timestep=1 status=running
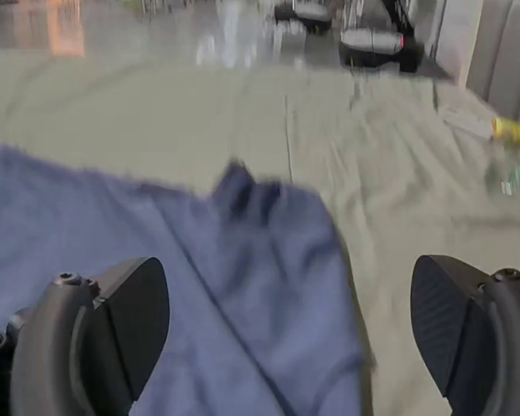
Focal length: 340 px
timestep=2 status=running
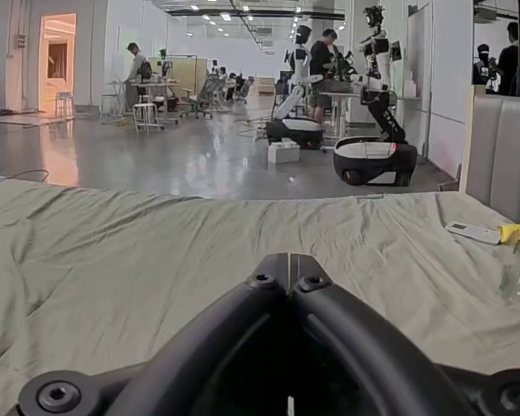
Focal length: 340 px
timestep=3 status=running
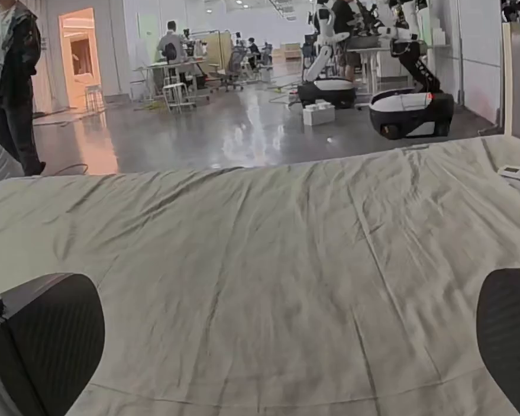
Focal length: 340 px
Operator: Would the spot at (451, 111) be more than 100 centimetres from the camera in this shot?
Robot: Yes
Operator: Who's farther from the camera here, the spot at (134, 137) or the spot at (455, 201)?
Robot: The spot at (134, 137)
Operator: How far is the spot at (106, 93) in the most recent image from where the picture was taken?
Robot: 653.0 centimetres
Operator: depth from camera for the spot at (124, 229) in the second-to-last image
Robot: 82.8 centimetres
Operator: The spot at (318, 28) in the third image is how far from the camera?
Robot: 351.6 centimetres
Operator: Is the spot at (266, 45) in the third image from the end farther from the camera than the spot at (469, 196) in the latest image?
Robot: Yes
